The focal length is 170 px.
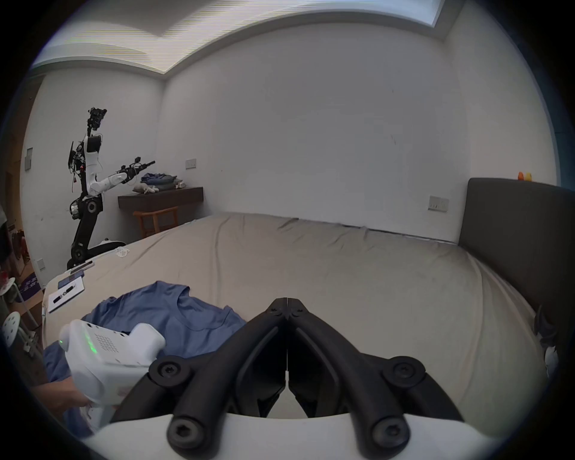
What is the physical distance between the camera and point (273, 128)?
113.7 cm

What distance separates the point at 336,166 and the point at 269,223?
23.59 inches

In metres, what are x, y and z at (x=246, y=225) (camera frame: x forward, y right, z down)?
(1.085, -0.264, -0.033)

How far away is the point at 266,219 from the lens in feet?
4.041

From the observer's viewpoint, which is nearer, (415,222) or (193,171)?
(415,222)

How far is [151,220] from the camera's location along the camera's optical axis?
118.1 centimetres

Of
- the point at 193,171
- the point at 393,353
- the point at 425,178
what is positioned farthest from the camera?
the point at 193,171

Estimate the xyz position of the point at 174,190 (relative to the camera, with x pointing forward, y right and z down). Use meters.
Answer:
(1.229, -0.971, -0.344)

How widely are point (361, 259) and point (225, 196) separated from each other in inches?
48.95

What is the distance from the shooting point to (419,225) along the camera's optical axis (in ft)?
3.195

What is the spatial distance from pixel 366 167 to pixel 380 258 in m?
0.658

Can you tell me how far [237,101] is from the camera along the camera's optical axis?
1156 mm

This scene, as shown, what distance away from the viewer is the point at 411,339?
10.35 inches

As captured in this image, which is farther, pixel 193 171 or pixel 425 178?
pixel 193 171

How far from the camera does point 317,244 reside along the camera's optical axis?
80.9cm

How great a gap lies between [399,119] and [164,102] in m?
2.617

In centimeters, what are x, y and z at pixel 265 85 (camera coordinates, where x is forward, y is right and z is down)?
(104.8, -17.9, -117.6)

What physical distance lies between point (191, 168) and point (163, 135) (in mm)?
781

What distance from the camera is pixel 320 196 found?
1.173 m

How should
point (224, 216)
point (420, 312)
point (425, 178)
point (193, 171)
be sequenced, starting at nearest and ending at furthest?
1. point (420, 312)
2. point (425, 178)
3. point (224, 216)
4. point (193, 171)

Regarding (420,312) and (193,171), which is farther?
(193,171)

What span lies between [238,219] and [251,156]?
51.6 centimetres

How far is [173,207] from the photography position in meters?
1.224
